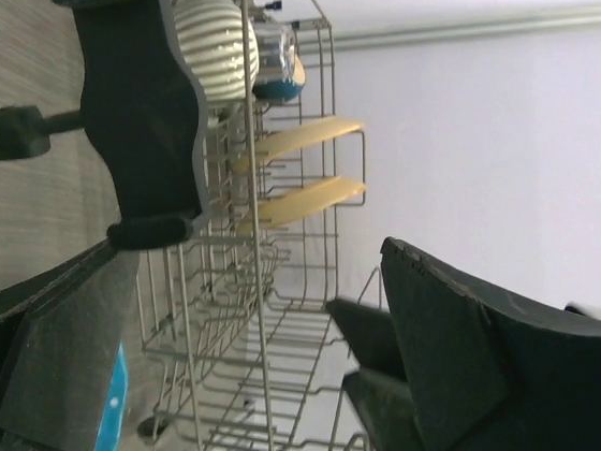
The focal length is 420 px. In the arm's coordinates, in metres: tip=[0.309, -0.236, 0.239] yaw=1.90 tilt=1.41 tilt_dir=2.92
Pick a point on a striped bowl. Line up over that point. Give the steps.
Striped bowl: pixel (208, 18)
Spot straight below the gripper: left of the picture
Error right in the picture ≈ 0.167 m
Error up in the picture ≈ 0.193 m
Picture right, in the arm's axes = (cos(yaw), sin(yaw)) = (cos(1.90), sin(1.90)) = (-0.323, 0.946)
Picture up, in the arm's axes = (-sin(yaw), cos(yaw)) = (-0.946, -0.323)
Move = error right × picture right + error up × picture up = 0.167 × (-0.323, 0.946) + 0.193 × (-0.946, -0.323) = (-0.237, 0.096) m
Goal = tip + move = (0.309, -0.236) + (-0.237, 0.096) = (0.072, -0.140) m
Length of the move = √((-0.237)² + 0.096²) = 0.256 m
Lined up already (within 0.02 m)? 0.256 ≥ 0.02, so no
